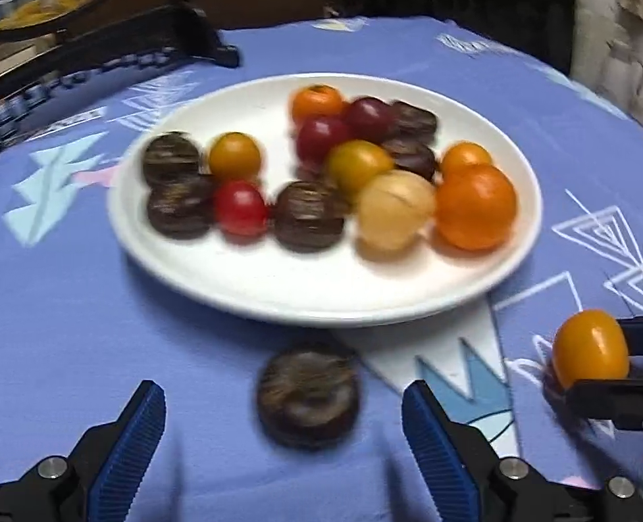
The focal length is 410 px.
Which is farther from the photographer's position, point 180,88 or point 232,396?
point 180,88

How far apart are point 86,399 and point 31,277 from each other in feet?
0.360

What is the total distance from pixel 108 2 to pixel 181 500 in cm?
125.0

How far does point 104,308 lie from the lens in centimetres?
19.1

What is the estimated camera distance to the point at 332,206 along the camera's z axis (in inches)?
7.96

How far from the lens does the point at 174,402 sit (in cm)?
15.5

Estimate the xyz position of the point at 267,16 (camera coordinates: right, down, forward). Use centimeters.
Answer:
(-14.3, -73.3, 104.3)

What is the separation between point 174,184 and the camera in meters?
0.211

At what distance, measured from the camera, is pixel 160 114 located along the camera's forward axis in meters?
0.365

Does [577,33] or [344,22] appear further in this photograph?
[577,33]

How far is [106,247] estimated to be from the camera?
0.225 meters

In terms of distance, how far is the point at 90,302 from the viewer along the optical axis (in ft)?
0.637

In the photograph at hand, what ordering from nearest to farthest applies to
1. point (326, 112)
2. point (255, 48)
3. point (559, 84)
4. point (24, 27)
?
point (326, 112) < point (24, 27) < point (559, 84) < point (255, 48)

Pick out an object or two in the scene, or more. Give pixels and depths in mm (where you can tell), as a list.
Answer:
- dark carved stand (80,74): 382 mm
- orange fruit (589,346): 134 mm
- white plate (322,300)

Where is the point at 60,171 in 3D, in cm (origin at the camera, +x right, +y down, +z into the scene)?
(-22.6, -8.3, 29.7)

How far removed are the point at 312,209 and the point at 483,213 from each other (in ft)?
0.274

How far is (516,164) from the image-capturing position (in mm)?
231

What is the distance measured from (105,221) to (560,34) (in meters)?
1.743
